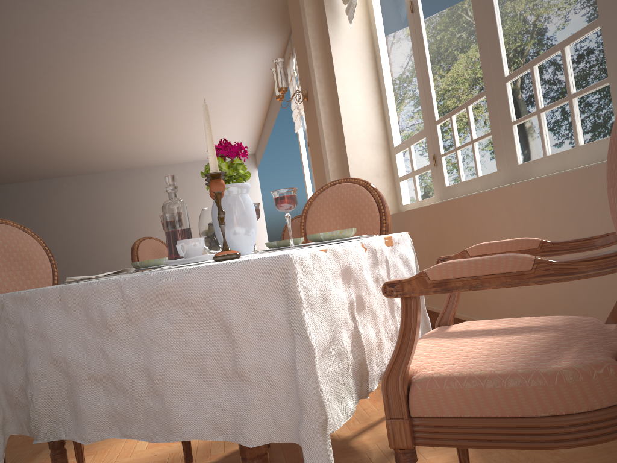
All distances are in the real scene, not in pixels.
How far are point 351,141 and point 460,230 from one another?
162 cm

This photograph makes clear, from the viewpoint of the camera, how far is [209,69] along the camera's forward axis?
9545 mm

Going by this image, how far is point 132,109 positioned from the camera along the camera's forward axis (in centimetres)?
1128

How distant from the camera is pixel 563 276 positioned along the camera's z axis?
82 cm

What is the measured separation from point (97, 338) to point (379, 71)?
367 centimetres

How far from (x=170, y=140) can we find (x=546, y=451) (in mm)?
14321

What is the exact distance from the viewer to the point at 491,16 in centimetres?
253

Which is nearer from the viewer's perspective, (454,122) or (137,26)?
(454,122)

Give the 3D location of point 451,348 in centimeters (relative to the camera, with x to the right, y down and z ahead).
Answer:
(29, 23, 110)

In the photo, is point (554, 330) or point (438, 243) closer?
point (554, 330)

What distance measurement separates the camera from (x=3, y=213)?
57.2 ft

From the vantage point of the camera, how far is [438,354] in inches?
41.8

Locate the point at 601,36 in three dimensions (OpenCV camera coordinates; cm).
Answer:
(103, -71, 188)

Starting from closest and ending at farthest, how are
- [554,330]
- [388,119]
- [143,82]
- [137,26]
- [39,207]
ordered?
[554,330], [388,119], [137,26], [143,82], [39,207]

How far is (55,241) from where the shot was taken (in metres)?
17.6

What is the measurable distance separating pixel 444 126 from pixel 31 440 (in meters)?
2.72

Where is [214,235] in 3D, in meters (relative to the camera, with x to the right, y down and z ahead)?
(-0.24, -0.01, 1.38)

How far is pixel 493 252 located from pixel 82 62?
8.63 metres

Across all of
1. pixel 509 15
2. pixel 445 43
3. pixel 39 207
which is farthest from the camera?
pixel 39 207

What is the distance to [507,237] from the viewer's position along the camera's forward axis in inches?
94.3

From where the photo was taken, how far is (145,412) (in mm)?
987

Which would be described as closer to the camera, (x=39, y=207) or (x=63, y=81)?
(x=63, y=81)

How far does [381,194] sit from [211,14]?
247 inches
